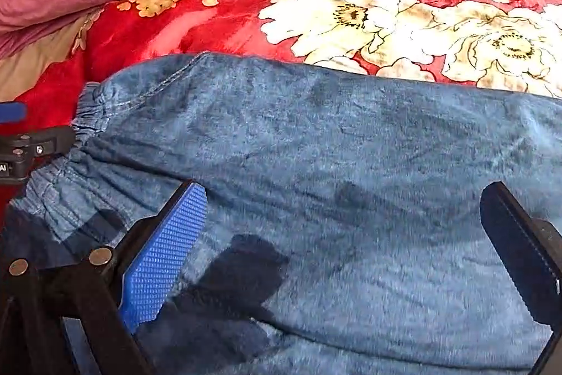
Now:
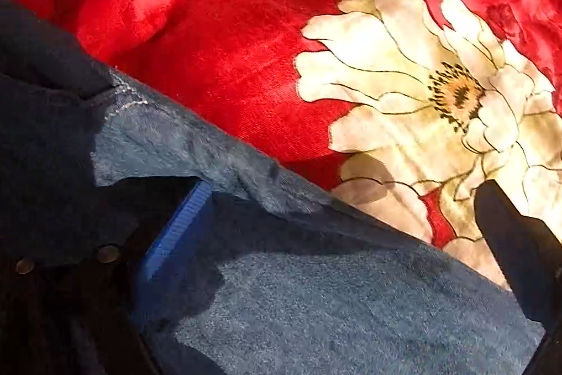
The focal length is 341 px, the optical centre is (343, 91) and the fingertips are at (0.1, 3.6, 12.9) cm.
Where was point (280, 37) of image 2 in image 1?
[249, 23]
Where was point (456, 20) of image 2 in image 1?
out of view
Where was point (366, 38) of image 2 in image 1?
[291, 9]
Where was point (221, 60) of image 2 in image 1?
[225, 43]
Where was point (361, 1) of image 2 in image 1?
out of view
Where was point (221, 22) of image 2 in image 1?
[215, 32]
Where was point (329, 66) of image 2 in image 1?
[279, 26]
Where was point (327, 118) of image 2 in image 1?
[288, 45]
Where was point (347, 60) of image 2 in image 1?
[286, 21]
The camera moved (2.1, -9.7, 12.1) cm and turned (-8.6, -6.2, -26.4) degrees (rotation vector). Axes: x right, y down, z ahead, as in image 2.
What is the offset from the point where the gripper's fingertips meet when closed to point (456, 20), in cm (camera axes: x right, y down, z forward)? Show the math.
Same point in image 1: out of view, so can't triangulate
Estimated depth: about 19.6 cm
Right of the camera: about 6.9 cm
Down from the camera: about -4.3 cm
From the fingertips = (right, down, depth) - fingertips = (6.9, -4.3, 19.6) - (0.1, 3.6, 12.9) = (6.8, -7.9, 6.7) cm
Is that point where the fingertips would close? no
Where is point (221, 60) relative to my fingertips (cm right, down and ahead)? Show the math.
Same point in image 1: (225, 43)
Lens distortion: small
Without the rotation = (225, 43) rotated by (8.6, 6.2, 26.4) degrees = (305, -48)
Shift in y = -48 - 60 = -108 px
Pixels from centre = -48 - 91 = -139 px
Depth = (focal length * move down - pixels from centre * move ahead) / shift = (341 * (-9.7) - (-139) * 12.1) / (-108) = (-3307.7 - (-1681.9)) / (-108) = -1625.8 / (-108) = 15.1 cm
Right of the camera: about -5.7 cm
Down from the camera: about -1.4 cm
From the fingertips = (right, down, depth) - fingertips = (-5.7, -1.4, 15.1) - (0.1, 3.6, 12.9) = (-5.8, -5.0, 2.2) cm
Is that point where the fingertips would close? no
